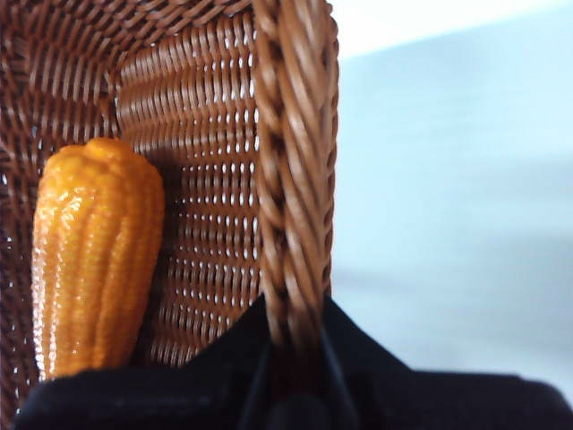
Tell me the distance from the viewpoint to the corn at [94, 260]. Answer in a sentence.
Seen from the camera, the corn at [94, 260] lies at a depth of 6.9 inches.
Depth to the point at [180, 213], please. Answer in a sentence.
Relative to the camera, the point at [180, 213] sits at a depth of 8.0 inches.
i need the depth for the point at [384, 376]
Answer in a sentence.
The point at [384, 376] appears at a camera distance of 2.5 inches.
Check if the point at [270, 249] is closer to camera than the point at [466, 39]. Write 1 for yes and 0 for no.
1
